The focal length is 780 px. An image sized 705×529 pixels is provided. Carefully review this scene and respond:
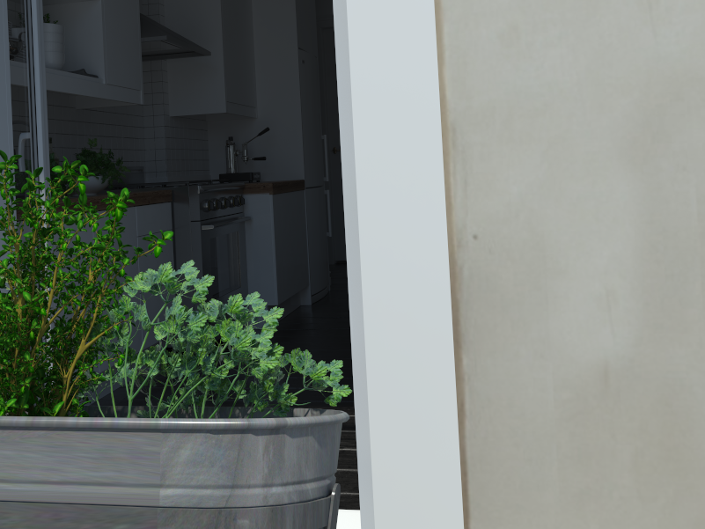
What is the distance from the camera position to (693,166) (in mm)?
1346

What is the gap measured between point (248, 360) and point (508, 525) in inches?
40.9

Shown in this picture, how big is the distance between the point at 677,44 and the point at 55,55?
2.69m

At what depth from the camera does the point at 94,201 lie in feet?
10.6

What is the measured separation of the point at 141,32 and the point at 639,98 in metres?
3.22

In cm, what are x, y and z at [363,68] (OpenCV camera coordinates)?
(2, -39, 152)

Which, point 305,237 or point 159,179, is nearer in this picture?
point 159,179

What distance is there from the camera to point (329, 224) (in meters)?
5.99

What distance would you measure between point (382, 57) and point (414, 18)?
0.33 feet

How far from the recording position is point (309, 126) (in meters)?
5.50

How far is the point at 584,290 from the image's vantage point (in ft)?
4.63

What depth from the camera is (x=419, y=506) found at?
1615 mm

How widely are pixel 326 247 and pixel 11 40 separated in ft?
20.5

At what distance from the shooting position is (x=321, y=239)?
5759mm

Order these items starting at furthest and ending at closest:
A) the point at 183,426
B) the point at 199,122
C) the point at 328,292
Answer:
the point at 328,292, the point at 199,122, the point at 183,426

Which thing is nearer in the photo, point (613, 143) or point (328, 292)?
point (613, 143)

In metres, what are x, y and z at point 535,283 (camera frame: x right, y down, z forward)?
(0.33, 0.03, 1.42)

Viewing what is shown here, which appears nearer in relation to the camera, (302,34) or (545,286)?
(545,286)

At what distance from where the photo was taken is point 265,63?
5341mm

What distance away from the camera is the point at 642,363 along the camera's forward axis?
1408 millimetres

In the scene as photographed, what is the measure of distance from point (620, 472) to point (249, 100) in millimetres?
4231

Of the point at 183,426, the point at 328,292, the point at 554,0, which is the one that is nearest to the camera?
the point at 183,426

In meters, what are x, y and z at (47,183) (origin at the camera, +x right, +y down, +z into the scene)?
(-0.98, -0.26, 2.47)
